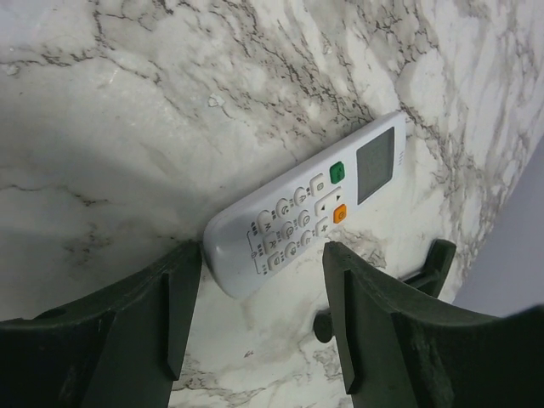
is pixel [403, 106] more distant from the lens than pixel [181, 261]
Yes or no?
yes

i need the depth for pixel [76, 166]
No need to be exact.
11 centimetres

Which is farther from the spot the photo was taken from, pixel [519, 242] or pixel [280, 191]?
pixel [519, 242]

